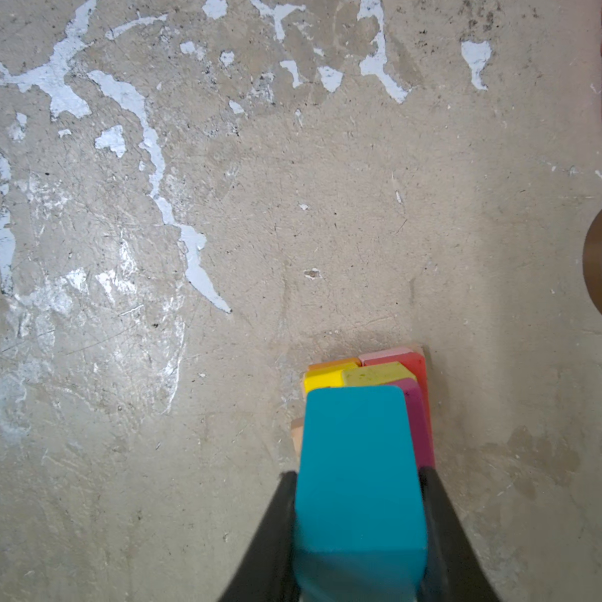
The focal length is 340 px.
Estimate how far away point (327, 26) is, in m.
0.205
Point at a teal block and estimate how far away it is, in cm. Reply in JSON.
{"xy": [359, 515], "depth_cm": 7.7}
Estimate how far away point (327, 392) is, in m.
0.102
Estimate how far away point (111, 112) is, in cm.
18.7
